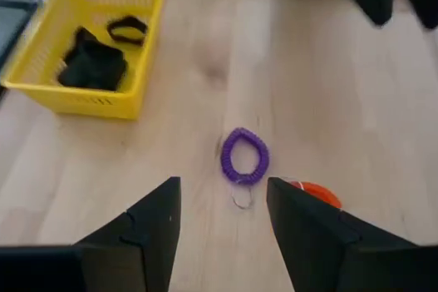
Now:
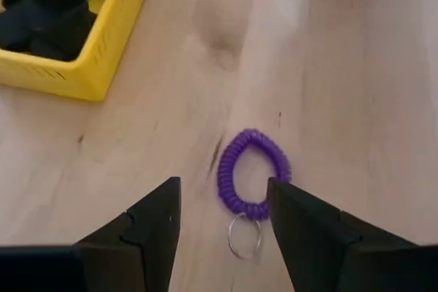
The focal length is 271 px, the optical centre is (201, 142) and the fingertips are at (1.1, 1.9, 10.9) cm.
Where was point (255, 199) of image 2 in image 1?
[247, 171]
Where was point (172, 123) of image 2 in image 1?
[185, 129]
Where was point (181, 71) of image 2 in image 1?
[188, 94]
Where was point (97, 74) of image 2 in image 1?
[138, 100]
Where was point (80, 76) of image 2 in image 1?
[128, 102]
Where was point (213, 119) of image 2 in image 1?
[213, 123]
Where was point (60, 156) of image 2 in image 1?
[111, 159]
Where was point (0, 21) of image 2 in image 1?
[67, 71]
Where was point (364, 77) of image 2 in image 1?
[313, 88]
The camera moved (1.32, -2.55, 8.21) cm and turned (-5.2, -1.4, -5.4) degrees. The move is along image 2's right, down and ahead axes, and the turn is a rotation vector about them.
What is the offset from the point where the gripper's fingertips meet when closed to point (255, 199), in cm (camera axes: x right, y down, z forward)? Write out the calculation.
Match in image 1: (247, 171)
Lens distortion: small
Corrected for the turn = (247, 171) rotated by (5.2, 1.4, 5.4) degrees = (252, 151)
Shift in y = 151 − 199 = -48 px
Pixels from centre = 151 − 142 = 9 px
Depth = (focal length × move down − pixels from centre × move ahead) / shift = (271 × (-2.55) − 9 × 8.21) / (-48) = (-691.05 − 73.89) / (-48) = -764.94 / (-48) = 15.9 cm
Right of the camera = (x − centre x) × depth / focal length = (255 − 201) × 15.9 / 271 = 3.2 cm
Down from the camera = (y − centre y) × depth / focal length = (199 − 142) × 15.9 / 271 = 3.3 cm
From the fingertips = (right, down, depth) − fingertips = (3.2, 3.3, 15.9) − (1.1, 1.9, 10.9) = (2.1, 1.4, 5.0) cm
Between the fingers? no
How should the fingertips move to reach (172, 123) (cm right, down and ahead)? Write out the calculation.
Match in image 1: (185, 129)
Lens distortion: small
Corrected for the turn = (185, 129) rotated by (5.2, 1.4, 5.4) degrees = (194, 103)
Shift in x = 194 − 172 = 22 px
Pixels from centre = 194 − 201 = -7 px
Depth = (focal length × move right − pixels from centre × move ahead) / shift = (271 × 1.32 − (-7) × 8.21) / 22 = (357.72 − (-57.47)) / 22 = 415.19 / 22 = 18.9 cm
Right of the camera = (x − centre x) × depth / focal length = (172 − 201) × 18.9 / 271 = -2.0 cm
Down from the camera = (y − centre y) × depth / focal length = (123 − 142) × 18.9 / 271 = -1.3 cm
From the fingertips = (right, down, depth) − fingertips = (-2.0, -1.3, 18.9) − (1.1, 1.9, 10.9) = (-3.1, -3.2, 8.0) cm
Between the fingers? no
